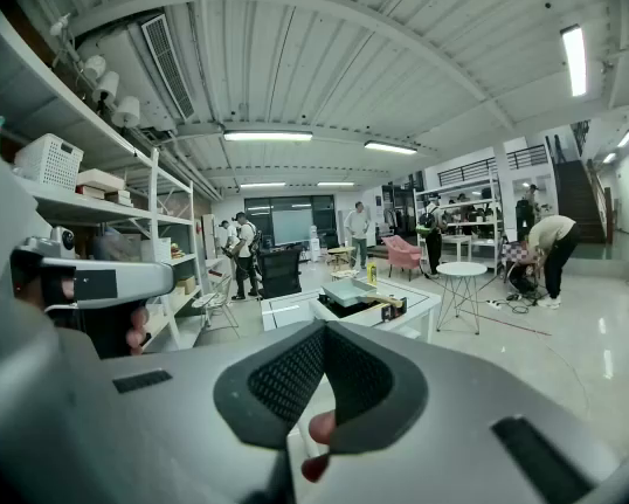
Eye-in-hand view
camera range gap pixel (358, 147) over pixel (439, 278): 0.53 m
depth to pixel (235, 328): 2.25 m
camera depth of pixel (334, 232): 5.64 m
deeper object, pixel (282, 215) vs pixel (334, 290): pixel (282, 215)
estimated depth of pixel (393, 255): 3.32 m
